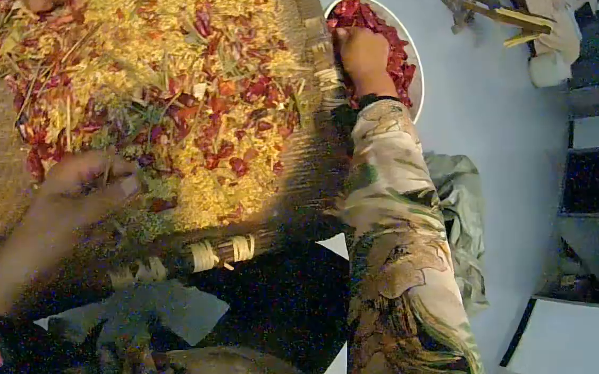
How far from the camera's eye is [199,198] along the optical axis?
1.508 ft

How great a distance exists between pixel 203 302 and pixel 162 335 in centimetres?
6.9

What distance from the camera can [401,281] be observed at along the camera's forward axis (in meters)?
0.261

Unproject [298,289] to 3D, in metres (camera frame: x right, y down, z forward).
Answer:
(0.002, 0.141, 0.437)

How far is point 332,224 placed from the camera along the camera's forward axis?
470 millimetres

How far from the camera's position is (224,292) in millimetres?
396

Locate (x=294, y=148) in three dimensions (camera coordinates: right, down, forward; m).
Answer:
(-0.007, -0.061, 0.511)

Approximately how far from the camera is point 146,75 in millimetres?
396

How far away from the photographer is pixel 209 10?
1.448 feet

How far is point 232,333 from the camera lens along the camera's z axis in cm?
39.1

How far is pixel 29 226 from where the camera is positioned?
312 mm

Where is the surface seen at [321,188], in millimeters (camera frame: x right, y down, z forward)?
(32, 2, 489)

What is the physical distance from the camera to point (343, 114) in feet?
1.611
